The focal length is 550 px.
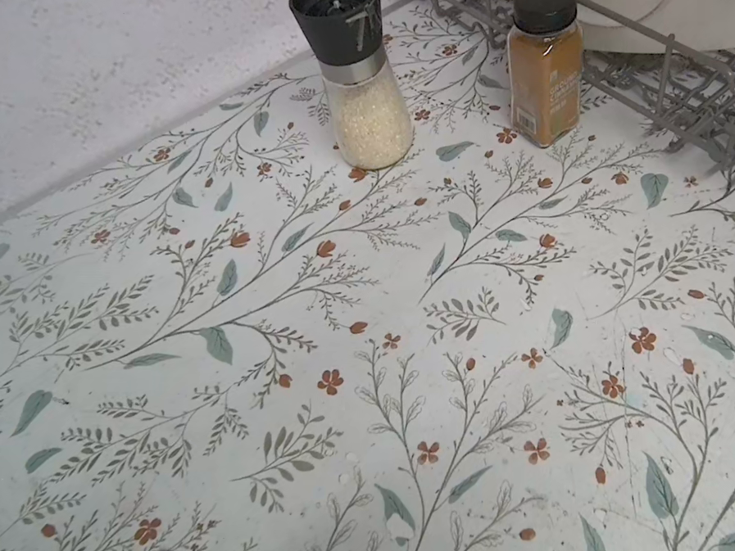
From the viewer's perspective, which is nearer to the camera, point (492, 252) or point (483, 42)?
point (492, 252)

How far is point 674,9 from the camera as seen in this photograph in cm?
32.8

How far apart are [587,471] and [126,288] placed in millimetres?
359

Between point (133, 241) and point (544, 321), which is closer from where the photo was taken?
point (544, 321)

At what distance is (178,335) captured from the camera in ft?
1.372

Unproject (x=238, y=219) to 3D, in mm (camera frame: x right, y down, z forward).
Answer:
(-101, -42, 471)

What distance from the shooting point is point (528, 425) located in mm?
305

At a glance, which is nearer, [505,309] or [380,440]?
[380,440]

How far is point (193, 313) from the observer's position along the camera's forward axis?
42.7 centimetres

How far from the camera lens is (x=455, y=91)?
19.58 inches

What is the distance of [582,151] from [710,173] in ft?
0.317

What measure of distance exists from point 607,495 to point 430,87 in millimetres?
368

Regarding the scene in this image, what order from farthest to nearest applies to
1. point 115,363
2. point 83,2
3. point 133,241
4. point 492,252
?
1. point 83,2
2. point 133,241
3. point 115,363
4. point 492,252

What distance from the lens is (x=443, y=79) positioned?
51.2 cm

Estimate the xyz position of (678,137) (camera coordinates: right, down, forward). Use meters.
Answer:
(0.236, -0.098, 0.387)

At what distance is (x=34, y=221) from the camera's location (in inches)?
21.11

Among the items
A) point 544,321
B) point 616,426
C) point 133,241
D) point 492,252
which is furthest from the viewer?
point 133,241

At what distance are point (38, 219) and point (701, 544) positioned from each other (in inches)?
22.00

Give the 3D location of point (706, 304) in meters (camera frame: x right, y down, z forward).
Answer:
(0.212, 0.018, 0.316)

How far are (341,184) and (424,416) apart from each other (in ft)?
0.693

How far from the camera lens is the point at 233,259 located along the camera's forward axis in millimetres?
448

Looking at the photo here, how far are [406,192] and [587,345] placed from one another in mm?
187

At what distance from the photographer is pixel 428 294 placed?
1.239 ft
